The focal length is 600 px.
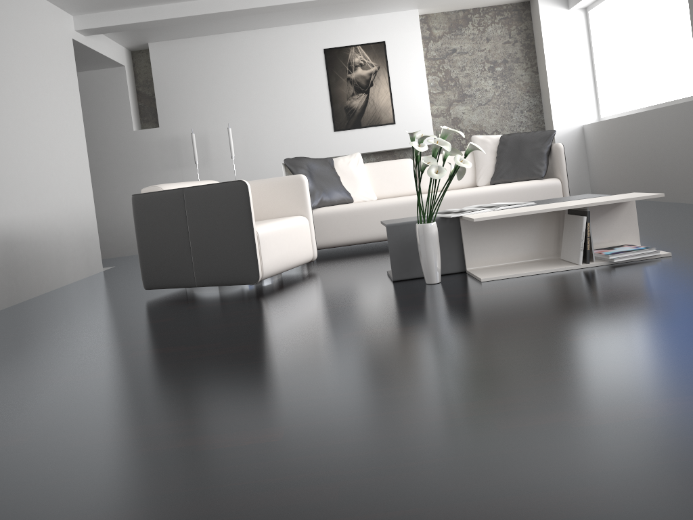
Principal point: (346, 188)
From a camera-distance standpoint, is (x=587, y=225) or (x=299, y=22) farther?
(x=299, y=22)

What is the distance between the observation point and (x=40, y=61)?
198 inches

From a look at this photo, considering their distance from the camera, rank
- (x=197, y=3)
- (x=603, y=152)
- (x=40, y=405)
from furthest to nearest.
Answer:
(x=603, y=152) > (x=197, y=3) > (x=40, y=405)

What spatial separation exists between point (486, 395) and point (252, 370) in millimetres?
807

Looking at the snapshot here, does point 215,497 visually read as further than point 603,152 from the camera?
No

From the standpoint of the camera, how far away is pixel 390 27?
715 centimetres

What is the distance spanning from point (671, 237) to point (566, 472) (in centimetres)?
289

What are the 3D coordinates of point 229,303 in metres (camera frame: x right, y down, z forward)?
(-0.63, 0.62, 3.21)

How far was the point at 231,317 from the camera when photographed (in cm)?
285

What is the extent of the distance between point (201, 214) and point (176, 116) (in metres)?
3.92

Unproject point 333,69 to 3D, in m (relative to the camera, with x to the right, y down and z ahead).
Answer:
(-0.16, -1.43, 7.15)

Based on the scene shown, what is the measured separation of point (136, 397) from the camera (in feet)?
6.02

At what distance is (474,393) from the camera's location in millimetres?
1525

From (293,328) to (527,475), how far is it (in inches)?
58.0

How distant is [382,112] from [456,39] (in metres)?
1.37

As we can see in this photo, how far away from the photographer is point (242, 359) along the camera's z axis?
2.11m

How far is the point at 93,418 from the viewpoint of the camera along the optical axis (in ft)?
5.57

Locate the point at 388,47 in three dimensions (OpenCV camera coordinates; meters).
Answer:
(0.51, -1.70, 7.16)

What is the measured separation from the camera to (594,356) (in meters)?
1.69

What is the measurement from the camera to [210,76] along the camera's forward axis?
7151 mm

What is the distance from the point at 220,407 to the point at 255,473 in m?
0.44

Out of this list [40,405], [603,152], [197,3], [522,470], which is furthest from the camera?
[603,152]

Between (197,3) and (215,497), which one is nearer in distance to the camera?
(215,497)
